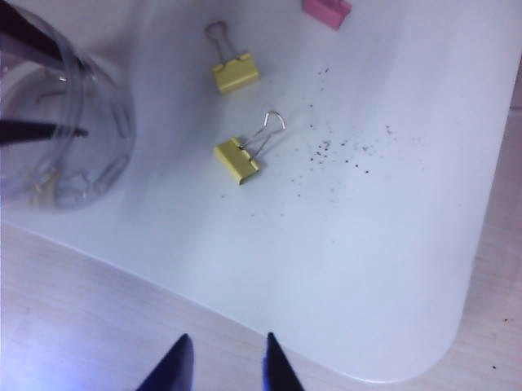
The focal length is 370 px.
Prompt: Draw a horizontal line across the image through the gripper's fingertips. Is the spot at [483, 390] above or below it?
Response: below

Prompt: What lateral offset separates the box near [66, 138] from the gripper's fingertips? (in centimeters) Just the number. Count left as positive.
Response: 12.1

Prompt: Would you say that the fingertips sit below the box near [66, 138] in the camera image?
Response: yes

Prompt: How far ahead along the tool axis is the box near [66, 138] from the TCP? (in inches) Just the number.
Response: 6.1

